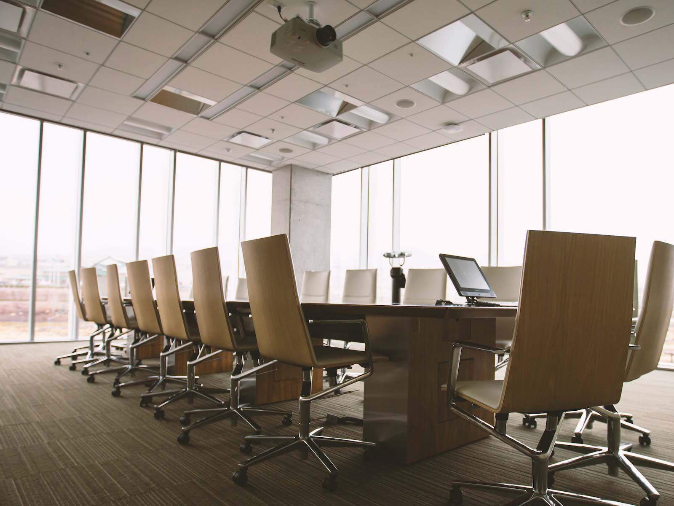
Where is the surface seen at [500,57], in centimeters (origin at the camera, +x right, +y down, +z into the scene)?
(180, -214, 498)

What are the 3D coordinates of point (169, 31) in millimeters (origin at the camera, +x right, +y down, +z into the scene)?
(-1620, -2174, 4774)

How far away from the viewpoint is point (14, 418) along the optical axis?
338 cm

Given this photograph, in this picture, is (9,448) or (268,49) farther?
(268,49)

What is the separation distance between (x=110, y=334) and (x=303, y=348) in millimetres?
4394

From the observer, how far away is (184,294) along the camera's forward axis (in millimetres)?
8784

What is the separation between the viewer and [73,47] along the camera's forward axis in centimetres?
521

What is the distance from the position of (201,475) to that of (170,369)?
10.3ft

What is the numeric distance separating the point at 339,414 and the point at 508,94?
434cm

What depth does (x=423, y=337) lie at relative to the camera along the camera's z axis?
8.16 feet

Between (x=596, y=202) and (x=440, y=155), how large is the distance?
9.16ft

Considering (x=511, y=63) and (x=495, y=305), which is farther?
(x=511, y=63)

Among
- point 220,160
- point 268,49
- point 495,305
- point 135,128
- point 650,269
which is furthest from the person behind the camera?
point 220,160

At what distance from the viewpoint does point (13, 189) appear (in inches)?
303

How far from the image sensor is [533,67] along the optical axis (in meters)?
4.93

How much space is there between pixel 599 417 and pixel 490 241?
427cm

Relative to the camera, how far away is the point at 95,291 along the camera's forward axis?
508cm

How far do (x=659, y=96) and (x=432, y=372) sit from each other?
5439mm

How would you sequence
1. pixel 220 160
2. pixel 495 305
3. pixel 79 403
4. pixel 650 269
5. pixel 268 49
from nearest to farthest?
pixel 650 269
pixel 495 305
pixel 79 403
pixel 268 49
pixel 220 160

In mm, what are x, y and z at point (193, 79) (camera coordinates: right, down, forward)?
(-1681, -2064, 5749)

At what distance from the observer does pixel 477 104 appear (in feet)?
19.5

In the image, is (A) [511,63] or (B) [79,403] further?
(A) [511,63]

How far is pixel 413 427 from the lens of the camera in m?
2.41
